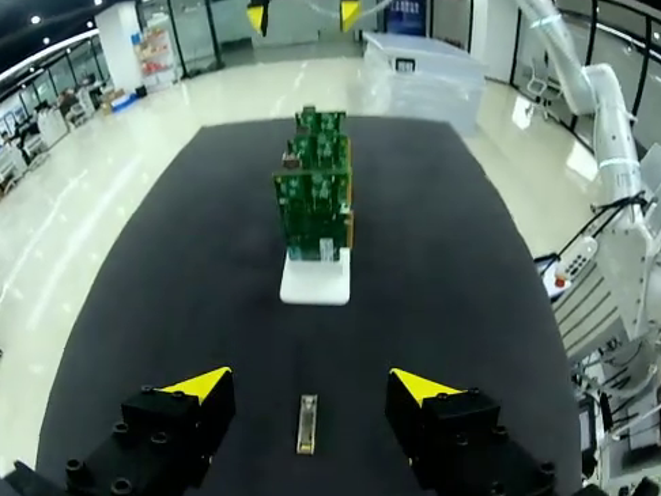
est. distance the module @ (309, 423) to the point at (331, 408):
2.6 cm
depth to the module @ (309, 423):
22.6 cm
range to the point at (308, 483):
18.8 cm
deeper of the point at (363, 29) and the point at (331, 408):
The point at (363, 29)
the point at (342, 50) vs the point at (286, 428) nearer:
The point at (286, 428)
est. distance the point at (363, 29) to the point at (271, 340):
566.2 cm
the point at (271, 340) depth estimate:
28.9 cm
real distance the point at (286, 428) to the point at (308, 483):
5.8 cm
